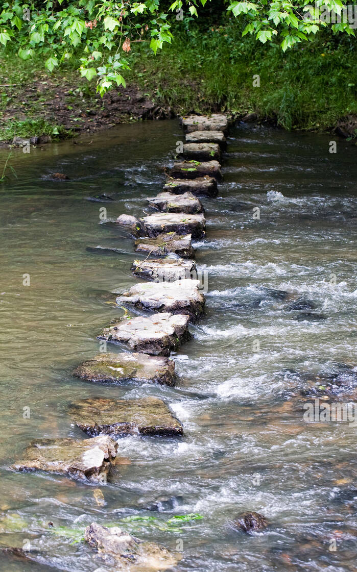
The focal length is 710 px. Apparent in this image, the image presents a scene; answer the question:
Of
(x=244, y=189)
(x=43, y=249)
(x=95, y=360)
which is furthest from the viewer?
(x=244, y=189)

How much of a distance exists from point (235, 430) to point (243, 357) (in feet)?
3.26

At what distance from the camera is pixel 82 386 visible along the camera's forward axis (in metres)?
4.59

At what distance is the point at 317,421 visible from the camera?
417 cm

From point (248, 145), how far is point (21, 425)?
941 centimetres

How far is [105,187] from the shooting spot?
980cm

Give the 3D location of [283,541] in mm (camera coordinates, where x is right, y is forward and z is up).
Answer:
(466, 3108, -1131)

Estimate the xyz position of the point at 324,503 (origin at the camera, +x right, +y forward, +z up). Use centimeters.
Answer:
(70, 337, -104)

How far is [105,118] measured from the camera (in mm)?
14172

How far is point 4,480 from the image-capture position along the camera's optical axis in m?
3.51

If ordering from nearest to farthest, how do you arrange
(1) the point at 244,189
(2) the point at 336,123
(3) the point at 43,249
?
(3) the point at 43,249
(1) the point at 244,189
(2) the point at 336,123

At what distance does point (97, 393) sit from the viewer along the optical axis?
4.51 m

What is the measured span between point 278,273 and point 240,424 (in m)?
2.76

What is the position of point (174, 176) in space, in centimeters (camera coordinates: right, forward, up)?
(-5, 1020, 157)

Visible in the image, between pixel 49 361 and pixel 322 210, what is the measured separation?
4972mm

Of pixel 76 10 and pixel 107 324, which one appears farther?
pixel 76 10

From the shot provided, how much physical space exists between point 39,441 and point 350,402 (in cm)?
189

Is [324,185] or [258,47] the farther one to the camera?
[258,47]

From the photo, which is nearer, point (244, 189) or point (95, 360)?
point (95, 360)

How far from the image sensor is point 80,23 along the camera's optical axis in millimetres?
7221

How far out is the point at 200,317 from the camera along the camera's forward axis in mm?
5800

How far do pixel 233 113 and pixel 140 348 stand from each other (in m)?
10.1

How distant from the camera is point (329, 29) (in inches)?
603
